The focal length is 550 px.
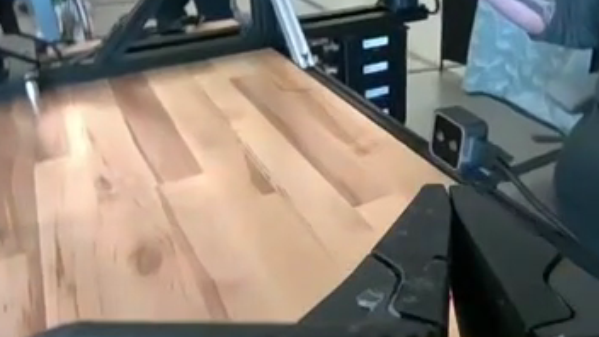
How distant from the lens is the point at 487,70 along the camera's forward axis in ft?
8.876

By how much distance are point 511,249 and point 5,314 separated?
0.393 m

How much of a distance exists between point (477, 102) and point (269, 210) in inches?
95.53

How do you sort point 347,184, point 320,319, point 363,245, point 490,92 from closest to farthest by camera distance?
point 320,319 < point 363,245 < point 347,184 < point 490,92

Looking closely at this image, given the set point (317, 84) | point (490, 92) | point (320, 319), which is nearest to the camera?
point (320, 319)

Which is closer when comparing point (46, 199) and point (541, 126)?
point (46, 199)

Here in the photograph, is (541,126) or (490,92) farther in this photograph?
(490,92)

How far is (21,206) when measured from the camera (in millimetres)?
508

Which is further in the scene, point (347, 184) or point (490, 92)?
point (490, 92)

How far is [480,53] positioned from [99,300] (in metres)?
2.629

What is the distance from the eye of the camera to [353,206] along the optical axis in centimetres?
46.1

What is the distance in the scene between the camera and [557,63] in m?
2.278

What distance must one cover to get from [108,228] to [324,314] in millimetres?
432

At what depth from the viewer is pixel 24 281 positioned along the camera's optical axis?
1.385 feet

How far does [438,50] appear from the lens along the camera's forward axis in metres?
2.995

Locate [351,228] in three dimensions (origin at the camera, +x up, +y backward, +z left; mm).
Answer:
(-47, -433, -42)

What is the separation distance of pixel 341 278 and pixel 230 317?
0.248 feet

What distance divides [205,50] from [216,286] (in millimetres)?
482

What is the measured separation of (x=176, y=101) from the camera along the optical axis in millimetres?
686

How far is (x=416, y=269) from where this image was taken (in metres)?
0.071

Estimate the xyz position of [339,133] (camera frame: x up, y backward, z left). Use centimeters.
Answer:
(3.7, -57.9, -4.4)

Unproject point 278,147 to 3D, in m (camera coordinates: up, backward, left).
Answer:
(0.022, -0.564, 0.019)

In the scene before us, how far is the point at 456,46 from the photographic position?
2.858 metres
